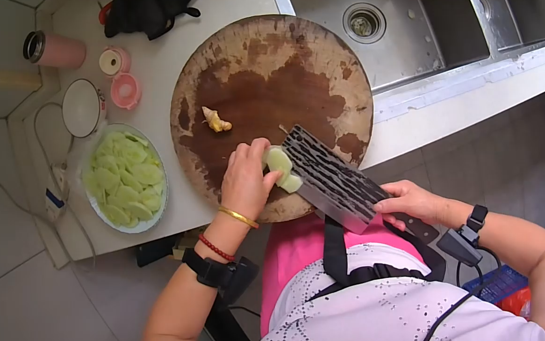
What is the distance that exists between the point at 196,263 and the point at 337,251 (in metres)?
0.18

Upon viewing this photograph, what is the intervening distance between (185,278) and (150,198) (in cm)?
21.0

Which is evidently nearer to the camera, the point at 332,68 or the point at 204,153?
the point at 332,68

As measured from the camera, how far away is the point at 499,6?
55.4cm

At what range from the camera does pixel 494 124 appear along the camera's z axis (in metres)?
1.14

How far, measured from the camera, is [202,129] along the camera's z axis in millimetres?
462

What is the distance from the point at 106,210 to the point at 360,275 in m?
0.47

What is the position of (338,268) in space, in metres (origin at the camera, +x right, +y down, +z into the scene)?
(0.079, 0.123, 0.336)

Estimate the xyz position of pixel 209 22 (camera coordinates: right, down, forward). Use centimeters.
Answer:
(-12.2, -26.1, 46.2)

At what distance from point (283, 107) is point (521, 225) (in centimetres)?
41.0

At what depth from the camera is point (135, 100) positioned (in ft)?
1.59

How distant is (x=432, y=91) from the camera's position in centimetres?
45.5

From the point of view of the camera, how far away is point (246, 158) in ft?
1.32

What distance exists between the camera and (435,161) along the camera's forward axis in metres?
1.23

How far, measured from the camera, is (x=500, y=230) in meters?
0.31

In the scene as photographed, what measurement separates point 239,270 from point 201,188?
16.6cm

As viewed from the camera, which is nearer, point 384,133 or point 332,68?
point 332,68

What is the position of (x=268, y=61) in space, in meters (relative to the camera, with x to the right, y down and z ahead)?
(-0.010, -0.172, 0.436)

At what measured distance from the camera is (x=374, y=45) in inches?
25.07

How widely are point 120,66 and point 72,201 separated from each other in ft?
1.03
